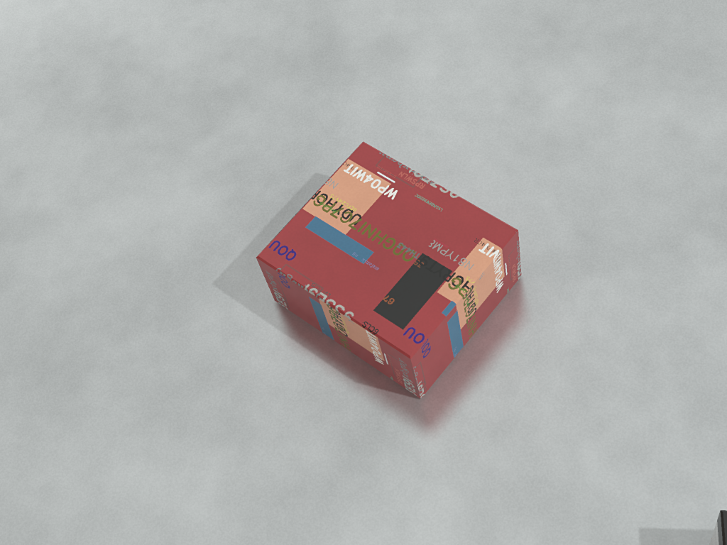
Where along the depth axis is the box at (392,267), counting from the camera?
Options: 48cm | 27cm
=> 48cm
So how far away from us is point (480,233) in this picture?
Options: 80cm | 29cm | 48cm | 134cm
=> 48cm
So which is further, point (253,201) or point (372,321)?
Options: point (253,201) | point (372,321)
=> point (253,201)
Could you check if point (365,279) is closer to the camera than 30cm?
Options: Yes | No
=> No
How far back from the lens is point (145,292)?
Options: 53cm | 25cm
=> 53cm
